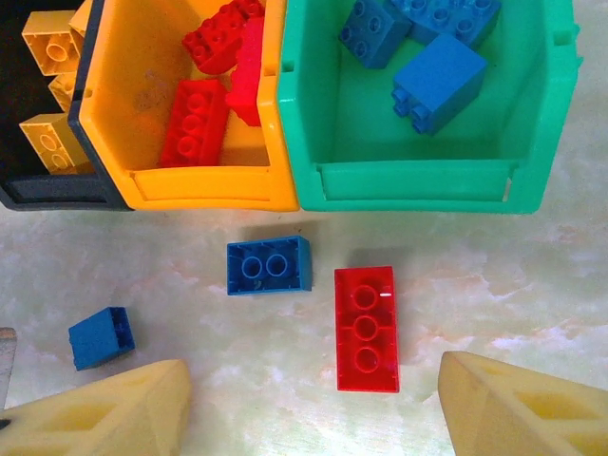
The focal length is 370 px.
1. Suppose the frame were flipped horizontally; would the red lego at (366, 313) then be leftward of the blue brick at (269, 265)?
Yes.
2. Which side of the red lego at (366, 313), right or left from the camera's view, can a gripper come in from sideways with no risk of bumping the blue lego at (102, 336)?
Right.
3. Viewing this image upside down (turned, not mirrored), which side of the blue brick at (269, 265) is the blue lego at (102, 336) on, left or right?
Right.
